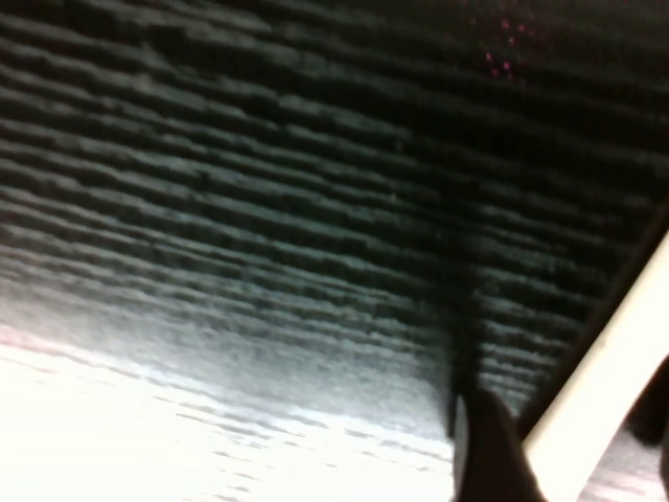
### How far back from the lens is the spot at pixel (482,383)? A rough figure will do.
approx. 5 inches

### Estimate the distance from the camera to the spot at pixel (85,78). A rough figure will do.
approx. 5 inches

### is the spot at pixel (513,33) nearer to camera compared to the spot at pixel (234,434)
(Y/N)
Y

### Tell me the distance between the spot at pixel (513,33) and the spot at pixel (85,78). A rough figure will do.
approx. 3 inches

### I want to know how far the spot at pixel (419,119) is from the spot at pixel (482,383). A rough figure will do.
approx. 2 inches

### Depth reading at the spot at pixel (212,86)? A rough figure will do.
approx. 5 inches

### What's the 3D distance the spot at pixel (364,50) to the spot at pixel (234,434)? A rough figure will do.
approx. 3 inches

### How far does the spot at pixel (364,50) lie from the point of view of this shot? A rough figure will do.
approx. 5 inches

